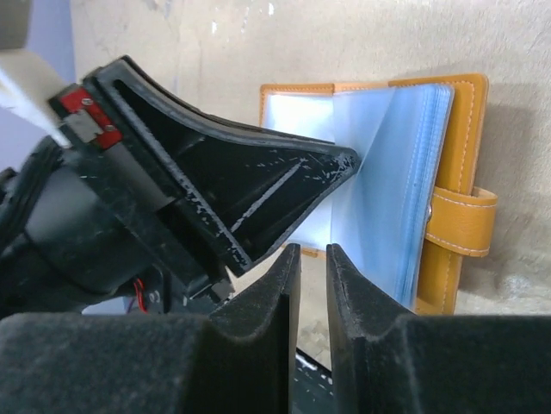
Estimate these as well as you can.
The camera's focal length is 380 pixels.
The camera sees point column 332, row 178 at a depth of 18.3 cm.
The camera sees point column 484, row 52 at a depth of 14.8 cm.
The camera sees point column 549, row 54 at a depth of 13.0 cm.
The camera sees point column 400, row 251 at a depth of 15.3 cm.
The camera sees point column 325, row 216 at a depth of 21.6 cm.
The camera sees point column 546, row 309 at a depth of 14.0 cm.
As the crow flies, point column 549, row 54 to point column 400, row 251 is 9.4 cm.
